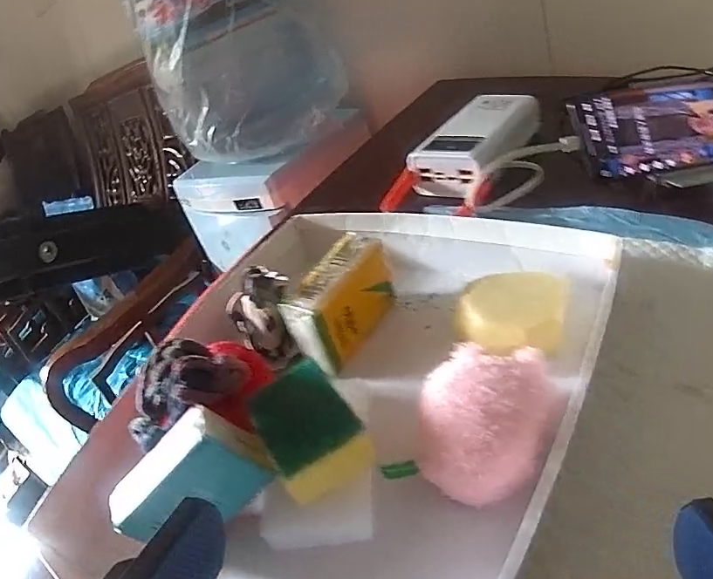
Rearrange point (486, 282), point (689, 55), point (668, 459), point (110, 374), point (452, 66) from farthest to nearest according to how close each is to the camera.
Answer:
1. point (110, 374)
2. point (452, 66)
3. point (689, 55)
4. point (486, 282)
5. point (668, 459)

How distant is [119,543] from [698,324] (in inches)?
14.26

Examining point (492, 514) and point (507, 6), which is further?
point (507, 6)

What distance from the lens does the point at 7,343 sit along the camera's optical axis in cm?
128.2

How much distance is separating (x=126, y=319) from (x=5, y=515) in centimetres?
73.6

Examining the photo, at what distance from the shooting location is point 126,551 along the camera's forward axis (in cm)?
26.6

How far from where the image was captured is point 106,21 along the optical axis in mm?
1129

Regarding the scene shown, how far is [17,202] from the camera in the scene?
176.1 cm

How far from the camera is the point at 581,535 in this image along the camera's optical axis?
0.197 metres

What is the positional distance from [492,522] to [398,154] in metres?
0.433

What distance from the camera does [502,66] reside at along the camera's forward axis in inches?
28.98

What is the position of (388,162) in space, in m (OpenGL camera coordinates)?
(0.031, 0.134, -0.558)

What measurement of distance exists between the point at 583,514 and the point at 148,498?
195mm

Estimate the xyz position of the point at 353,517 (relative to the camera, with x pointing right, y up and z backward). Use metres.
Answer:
(-0.003, -0.102, -0.227)

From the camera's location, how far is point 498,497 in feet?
0.682

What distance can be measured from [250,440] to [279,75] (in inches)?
25.03

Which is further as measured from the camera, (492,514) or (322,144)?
(322,144)

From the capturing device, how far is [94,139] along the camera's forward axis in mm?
1312

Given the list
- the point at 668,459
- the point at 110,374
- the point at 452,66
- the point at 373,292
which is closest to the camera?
the point at 668,459

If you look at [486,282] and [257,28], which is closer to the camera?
[486,282]

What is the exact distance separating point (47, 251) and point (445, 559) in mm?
192

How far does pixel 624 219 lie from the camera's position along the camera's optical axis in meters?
0.359

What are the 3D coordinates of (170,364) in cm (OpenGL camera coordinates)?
(-9.5, -3.6, -25.9)
